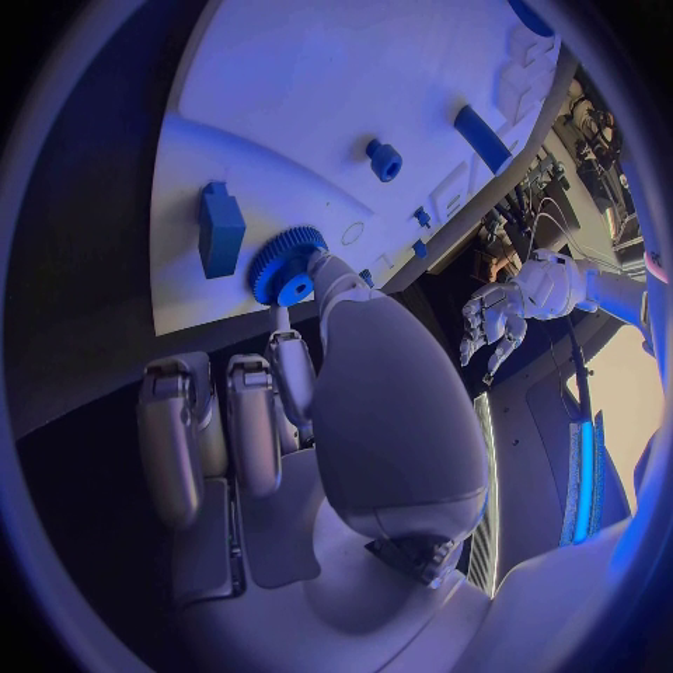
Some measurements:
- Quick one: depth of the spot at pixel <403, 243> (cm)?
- 26.1cm
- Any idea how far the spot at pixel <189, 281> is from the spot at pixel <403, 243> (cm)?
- 27.1cm
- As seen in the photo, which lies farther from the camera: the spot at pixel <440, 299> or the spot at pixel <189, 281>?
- The spot at pixel <440, 299>
